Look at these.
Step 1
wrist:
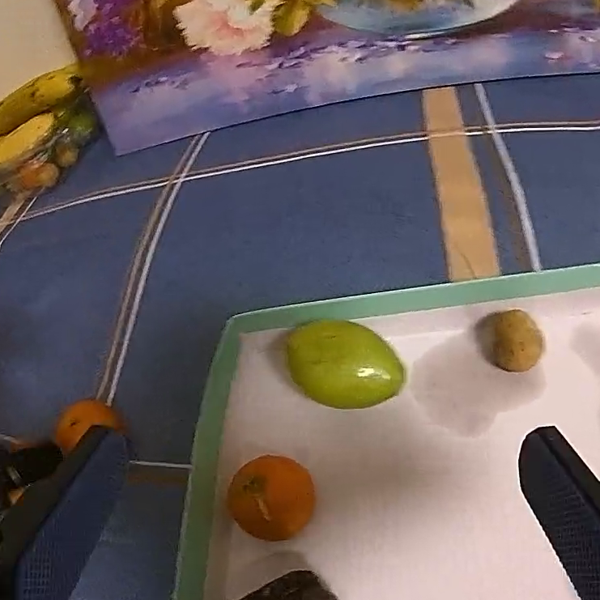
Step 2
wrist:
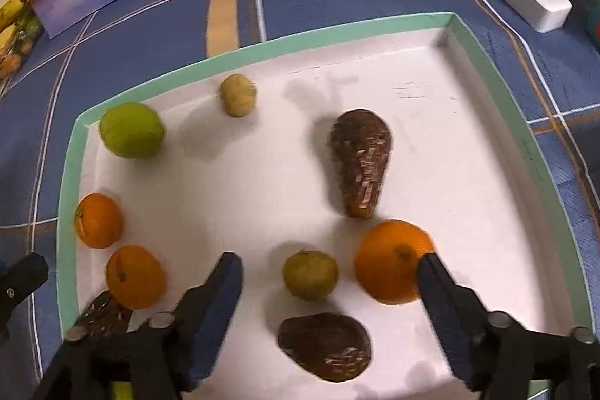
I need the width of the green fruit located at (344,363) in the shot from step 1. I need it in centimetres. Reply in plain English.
From the image, the width of the green fruit located at (344,363) in the shot from step 1 is estimated at 5.0cm.
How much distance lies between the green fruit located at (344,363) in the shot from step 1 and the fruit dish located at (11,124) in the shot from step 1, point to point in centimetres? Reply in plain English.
The straight-line distance between the green fruit located at (344,363) in the shot from step 1 and the fruit dish located at (11,124) in the shot from step 1 is 46.0cm.
